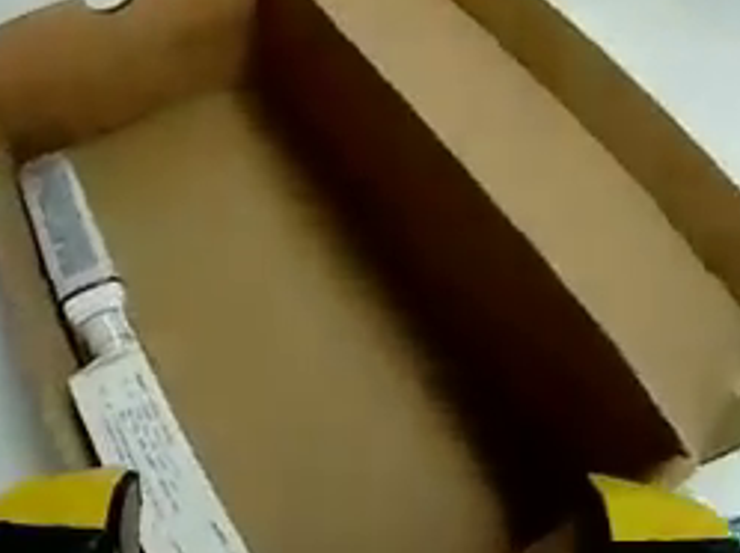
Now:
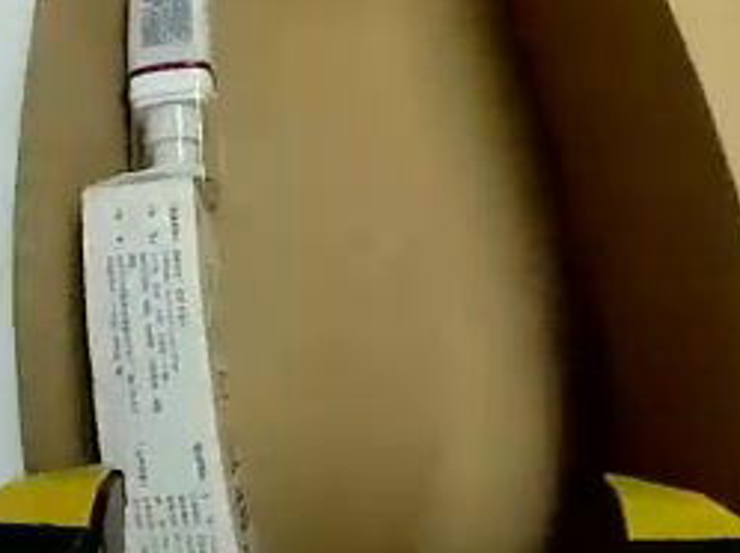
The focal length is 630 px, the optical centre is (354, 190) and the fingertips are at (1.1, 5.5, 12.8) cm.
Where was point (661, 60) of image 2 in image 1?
[440, 168]
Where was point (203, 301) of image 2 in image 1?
[180, 428]
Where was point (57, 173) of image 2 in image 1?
[46, 374]
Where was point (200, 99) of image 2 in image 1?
[120, 304]
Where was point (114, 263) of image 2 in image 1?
[110, 421]
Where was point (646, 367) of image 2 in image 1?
[516, 367]
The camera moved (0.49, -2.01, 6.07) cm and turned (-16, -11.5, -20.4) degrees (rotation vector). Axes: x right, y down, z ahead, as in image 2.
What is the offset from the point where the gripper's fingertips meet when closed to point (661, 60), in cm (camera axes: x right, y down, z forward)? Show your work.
Match in image 1: (440, 168)
Lens distortion: too large to triangulate
Estimated depth ≈ 14.9 cm
Right of the camera ≈ 8.0 cm
Down from the camera ≈ -3.4 cm
From the fingertips = (right, down, depth) − fingertips = (8.0, -3.4, 14.9) − (1.1, 5.5, 12.8) = (6.9, -8.9, 2.1) cm
Is that point where the fingertips would close? no
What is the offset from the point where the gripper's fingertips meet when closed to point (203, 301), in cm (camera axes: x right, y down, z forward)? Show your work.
Match in image 1: (180, 428)
Lens distortion: too large to triangulate
Estimated depth ≈ 13.4 cm
Right of the camera = (x − centre x) × depth ÷ focal length = (203 − 354) × 13.4 ÷ 630 = -3.2 cm
Down from the camera = (y − centre y) × depth ÷ focal length = (301 − 190) × 13.4 ÷ 630 = 2.4 cm
From the fingertips = (right, down, depth) − fingertips = (-3.2, 2.4, 13.4) − (1.1, 5.5, 12.8) = (-4.3, -3.1, 0.6) cm
Is that point where the fingertips would close? no
